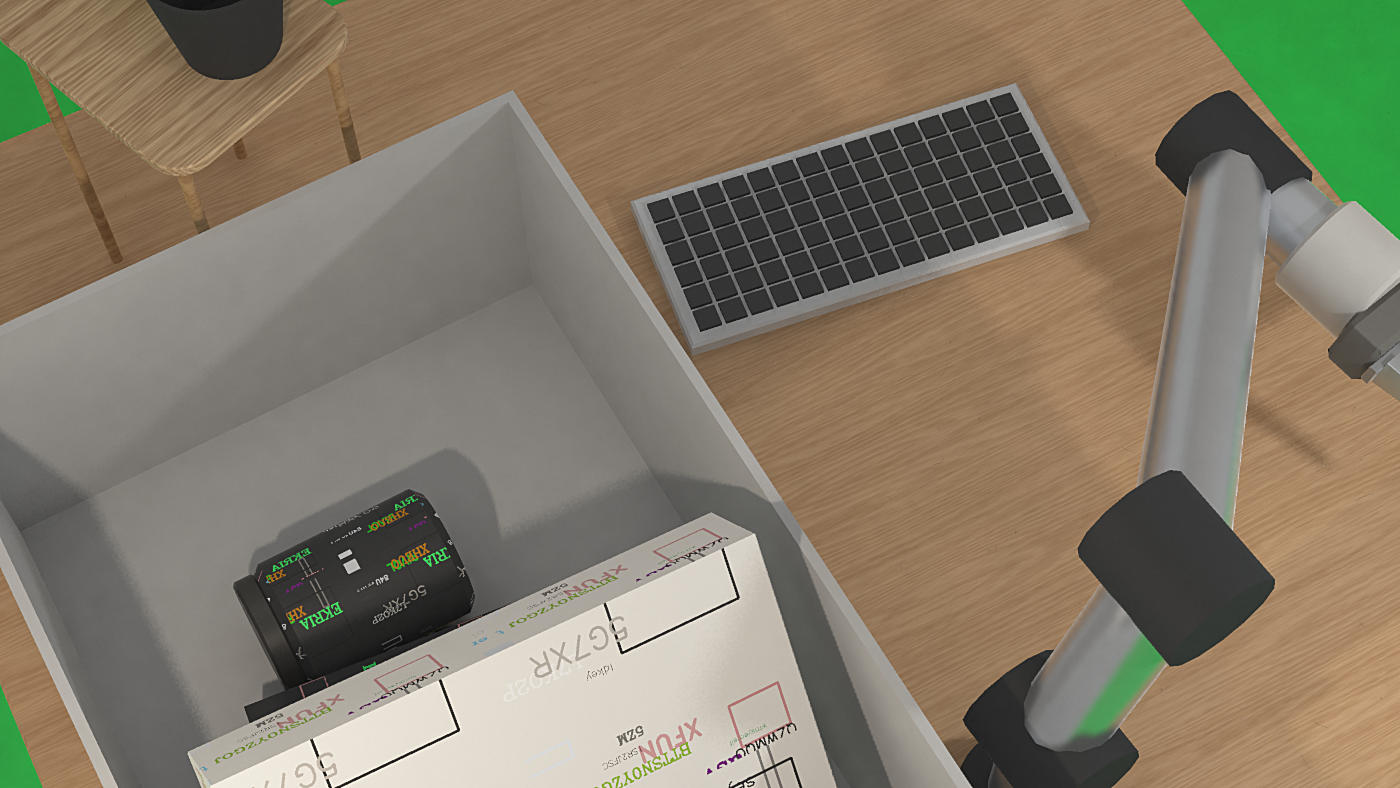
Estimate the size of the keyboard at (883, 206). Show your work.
Actual span ≈ 30.1 cm
Endpoints: (660, 278), (1053, 153)
Apparent span = √((1053 − 660)² + (278 − 153)²) = 412 px
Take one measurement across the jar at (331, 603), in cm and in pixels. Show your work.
Actual span ≈ 13.2 cm
Endpoints: (259, 640), (452, 544)
Apparent span = √((452 − 259)² + (640 − 544)²) = 216 px
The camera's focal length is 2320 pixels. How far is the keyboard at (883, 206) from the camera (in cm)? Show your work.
Distance from the camera = focal length × actual span ÷ apparent span = 2320 × 30.1 ÷ 412 = 169.5 cm
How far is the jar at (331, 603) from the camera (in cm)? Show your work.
Distance from the camera = focal length × actual span ÷ apparent span = 2320 × 13.2 ÷ 216 = 141.8 cm
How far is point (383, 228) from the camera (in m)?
1.487
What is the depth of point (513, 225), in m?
1.564
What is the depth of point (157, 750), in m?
1.472
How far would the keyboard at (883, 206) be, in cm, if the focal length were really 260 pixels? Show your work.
Distance from the camera = focal length × actual span ÷ apparent span = 260 × 30.1 ÷ 412 = 19.0 cm
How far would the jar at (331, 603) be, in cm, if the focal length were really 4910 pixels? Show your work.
Distance from the camera = focal length × actual span ÷ apparent span = 4910 × 13.2 ÷ 216 = 300.1 cm
